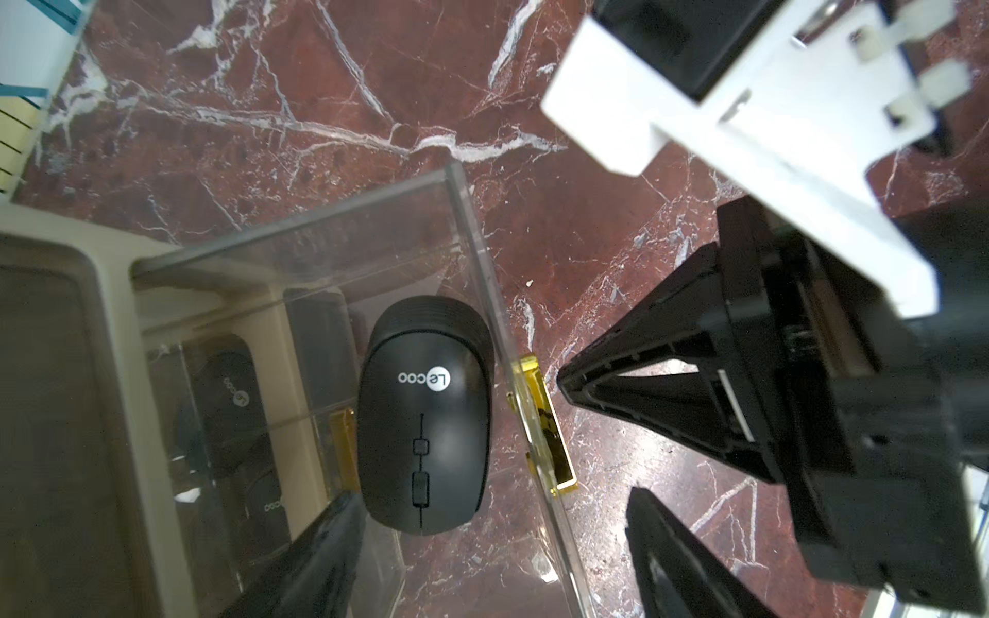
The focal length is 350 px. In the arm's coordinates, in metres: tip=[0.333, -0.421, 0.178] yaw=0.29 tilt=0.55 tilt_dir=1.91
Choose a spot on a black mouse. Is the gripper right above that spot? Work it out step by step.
Black mouse: pixel (424, 395)
Going straight down, the gripper lands at: (501, 398)
Offset right in the picture ≈ -0.029 m
Offset up in the picture ≈ 0.021 m
Picture right, in the arm's axes = (cos(yaw), sin(yaw)) = (cos(0.29), sin(0.29)) = (0.958, 0.286)
Picture up, in the arm's axes = (-sin(yaw), cos(yaw)) = (-0.286, 0.958)
Move = offset right × picture right + offset up × picture up = -0.029 × (0.958, 0.286) + 0.021 × (-0.286, 0.958) = (-0.034, 0.012) m
Target = tip + move = (0.333, -0.421) + (-0.034, 0.012) = (0.299, -0.409) m
Length of the move = √((-0.034)² + 0.012²) = 0.036 m
Lined up (within 0.02 m)? 0.036 ≥ 0.02, so no
